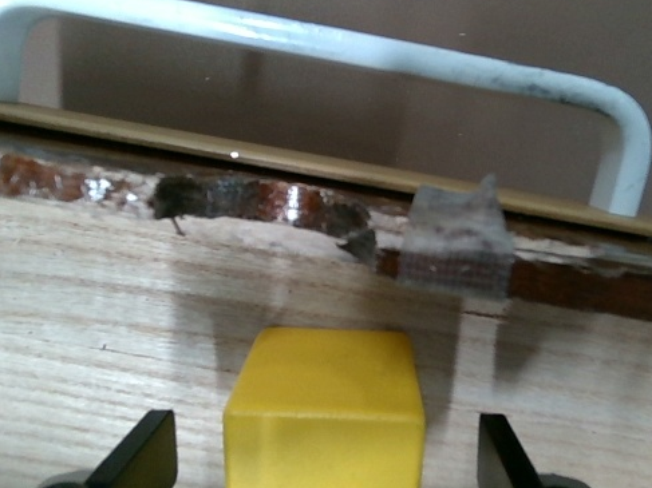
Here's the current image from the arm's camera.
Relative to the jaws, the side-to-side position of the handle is 0.07 m left.
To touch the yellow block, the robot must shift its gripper 0.00 m left, 0.02 m up and 0.03 m back.
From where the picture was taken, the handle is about 0.12 m away.
